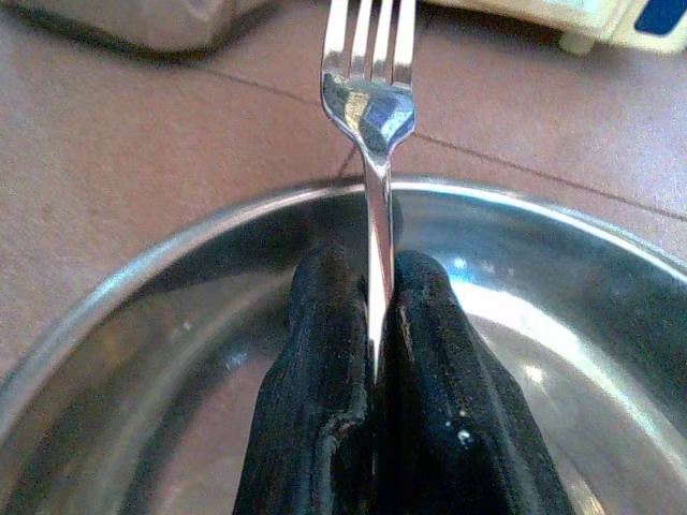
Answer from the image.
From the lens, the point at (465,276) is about 13 centimeters away.
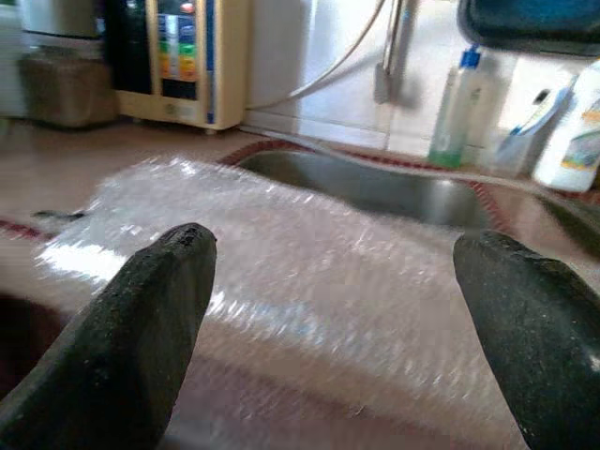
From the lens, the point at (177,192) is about 38 centimeters away.
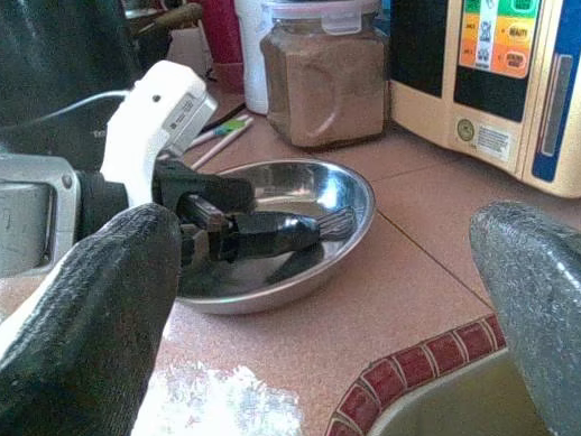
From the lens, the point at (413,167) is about 42 centimeters away.
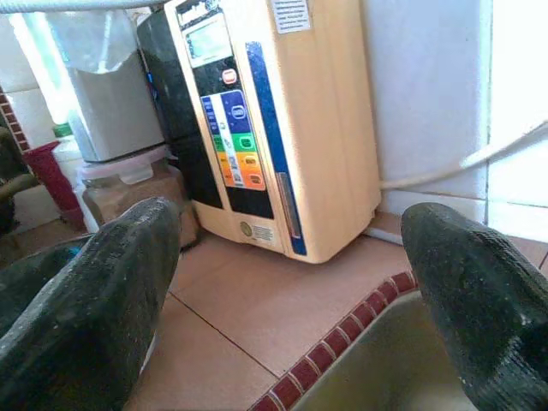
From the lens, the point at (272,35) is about 27 centimeters away.
